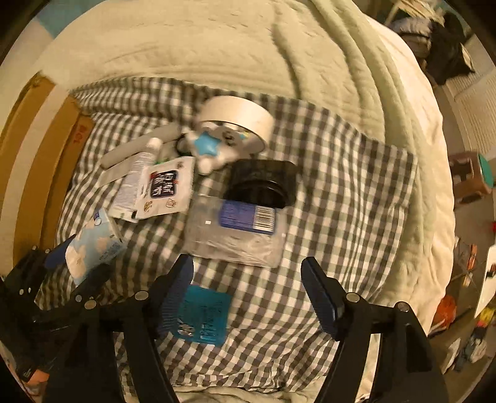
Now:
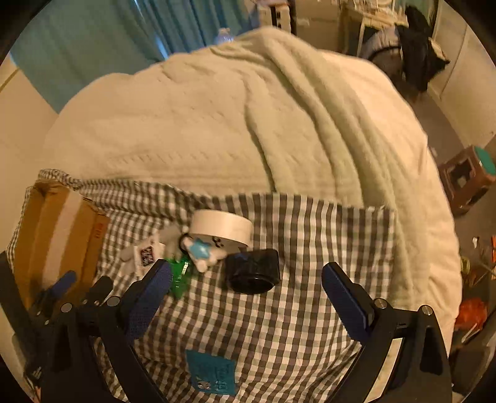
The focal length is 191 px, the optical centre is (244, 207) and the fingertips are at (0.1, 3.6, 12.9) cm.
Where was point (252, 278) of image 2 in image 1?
[264, 187]
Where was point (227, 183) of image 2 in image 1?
[247, 84]
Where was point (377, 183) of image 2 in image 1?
[402, 127]
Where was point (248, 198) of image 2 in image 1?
[271, 100]
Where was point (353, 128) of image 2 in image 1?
[384, 72]
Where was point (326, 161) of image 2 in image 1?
[354, 91]
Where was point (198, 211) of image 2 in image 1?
[210, 100]
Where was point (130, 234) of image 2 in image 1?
[117, 137]
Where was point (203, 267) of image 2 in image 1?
[206, 168]
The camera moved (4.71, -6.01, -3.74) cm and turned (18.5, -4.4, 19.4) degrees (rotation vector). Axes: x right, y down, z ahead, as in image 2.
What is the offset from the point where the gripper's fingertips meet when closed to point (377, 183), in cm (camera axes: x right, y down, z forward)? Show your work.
Same point in image 1: (402, 127)
Lens distortion: too large to triangulate
Depth by eye: about 19.1 cm
Right of the camera: about 16.5 cm
Down from the camera: about -2.9 cm
Offset = (right, down, depth) - fingertips = (16.5, -2.9, 19.1) - (0.1, 3.6, 12.9) = (16.4, -6.5, 6.2) cm
Would closing now pinch that exact spot? no
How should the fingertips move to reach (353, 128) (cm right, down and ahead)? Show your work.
Same point in image 1: (384, 72)
Lens distortion: too large to triangulate
Depth by eye: about 21.8 cm
Right of the camera: about 15.3 cm
Down from the camera: about -11.0 cm
Offset = (right, down, depth) - fingertips = (15.3, -11.0, 21.8) - (0.1, 3.6, 12.9) = (15.2, -14.6, 8.9) cm
Would closing now pinch that exact spot? no
